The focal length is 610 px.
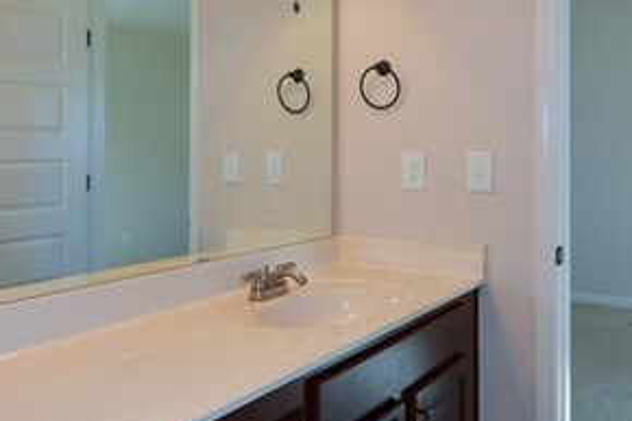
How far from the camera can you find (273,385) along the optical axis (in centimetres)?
115

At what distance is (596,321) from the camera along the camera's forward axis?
4.38m

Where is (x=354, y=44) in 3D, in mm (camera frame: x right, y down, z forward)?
(141, -608, 2151)

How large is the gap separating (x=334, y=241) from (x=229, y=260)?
0.51 meters

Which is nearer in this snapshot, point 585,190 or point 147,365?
point 147,365

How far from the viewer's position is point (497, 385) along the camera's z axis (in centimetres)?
197

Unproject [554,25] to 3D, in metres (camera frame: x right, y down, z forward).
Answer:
(0.72, -0.56, 1.75)

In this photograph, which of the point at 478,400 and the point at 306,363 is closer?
the point at 306,363

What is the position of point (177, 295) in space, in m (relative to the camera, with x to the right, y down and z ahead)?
(-0.36, 0.22, 1.65)

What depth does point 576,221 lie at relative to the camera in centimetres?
490

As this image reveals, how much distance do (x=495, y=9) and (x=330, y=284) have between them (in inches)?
39.9

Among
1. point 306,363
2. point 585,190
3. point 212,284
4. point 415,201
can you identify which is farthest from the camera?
point 585,190

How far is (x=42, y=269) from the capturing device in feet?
4.63

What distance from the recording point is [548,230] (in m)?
1.81

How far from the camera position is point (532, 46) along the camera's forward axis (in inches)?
70.3

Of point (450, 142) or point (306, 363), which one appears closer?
point (306, 363)

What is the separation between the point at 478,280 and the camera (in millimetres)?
1926

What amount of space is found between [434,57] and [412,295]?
0.79m

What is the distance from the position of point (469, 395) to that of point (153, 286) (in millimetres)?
1029

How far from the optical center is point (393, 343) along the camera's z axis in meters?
1.52

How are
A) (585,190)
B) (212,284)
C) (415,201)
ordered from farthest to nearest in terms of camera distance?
(585,190)
(415,201)
(212,284)

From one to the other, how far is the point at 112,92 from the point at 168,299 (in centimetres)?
56

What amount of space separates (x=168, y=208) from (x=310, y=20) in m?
0.89
